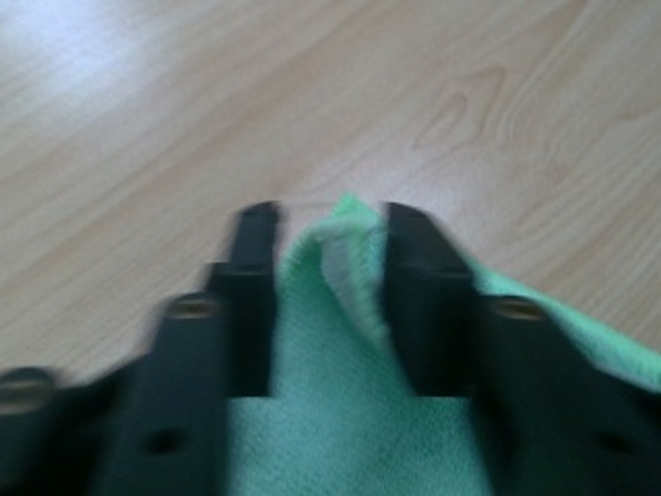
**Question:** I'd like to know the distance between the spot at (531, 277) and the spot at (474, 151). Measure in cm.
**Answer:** 5.2 cm

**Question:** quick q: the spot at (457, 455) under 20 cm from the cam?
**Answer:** Yes

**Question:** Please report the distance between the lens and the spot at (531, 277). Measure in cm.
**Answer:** 15.4 cm

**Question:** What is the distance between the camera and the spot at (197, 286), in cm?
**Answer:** 14.0 cm

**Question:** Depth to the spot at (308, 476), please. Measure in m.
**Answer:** 0.103 m

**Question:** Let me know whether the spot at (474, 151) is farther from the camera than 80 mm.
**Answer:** Yes

